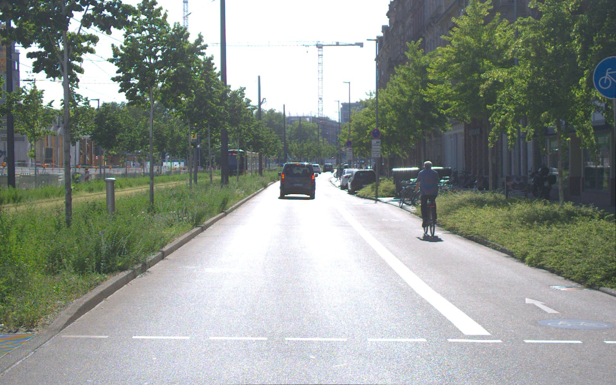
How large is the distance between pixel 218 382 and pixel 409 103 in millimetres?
50133

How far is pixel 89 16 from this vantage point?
54.5 feet

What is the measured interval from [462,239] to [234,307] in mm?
14037

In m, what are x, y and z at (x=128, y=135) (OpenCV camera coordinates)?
(-12.34, -3.69, 76.66)

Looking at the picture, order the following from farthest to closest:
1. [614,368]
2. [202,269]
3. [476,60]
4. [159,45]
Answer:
[476,60]
[159,45]
[202,269]
[614,368]

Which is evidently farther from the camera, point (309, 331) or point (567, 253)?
point (567, 253)

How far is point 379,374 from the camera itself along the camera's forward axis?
26.7 ft

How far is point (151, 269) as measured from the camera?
15.6 meters

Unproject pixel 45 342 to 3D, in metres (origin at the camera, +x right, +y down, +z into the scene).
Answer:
(-2.24, 1.31, 9.46)

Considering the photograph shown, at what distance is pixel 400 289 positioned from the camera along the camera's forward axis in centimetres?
1428

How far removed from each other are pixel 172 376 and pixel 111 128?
69.5m

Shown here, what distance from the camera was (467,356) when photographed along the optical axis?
912 cm

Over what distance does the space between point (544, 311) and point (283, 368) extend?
4731 millimetres

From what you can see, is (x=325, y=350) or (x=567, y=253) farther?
(x=567, y=253)

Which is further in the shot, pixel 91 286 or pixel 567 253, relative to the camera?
pixel 567 253

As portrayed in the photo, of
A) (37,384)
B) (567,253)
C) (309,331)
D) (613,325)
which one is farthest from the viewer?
(567,253)

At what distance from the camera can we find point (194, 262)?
57.8 feet

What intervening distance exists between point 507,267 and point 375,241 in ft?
18.9

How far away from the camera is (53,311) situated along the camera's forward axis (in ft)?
36.1

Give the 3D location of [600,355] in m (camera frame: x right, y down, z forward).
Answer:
(2.48, 1.40, 9.27)

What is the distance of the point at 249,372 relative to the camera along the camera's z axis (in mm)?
8239

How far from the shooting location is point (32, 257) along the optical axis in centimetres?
1321

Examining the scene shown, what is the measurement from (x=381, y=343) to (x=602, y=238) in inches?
329
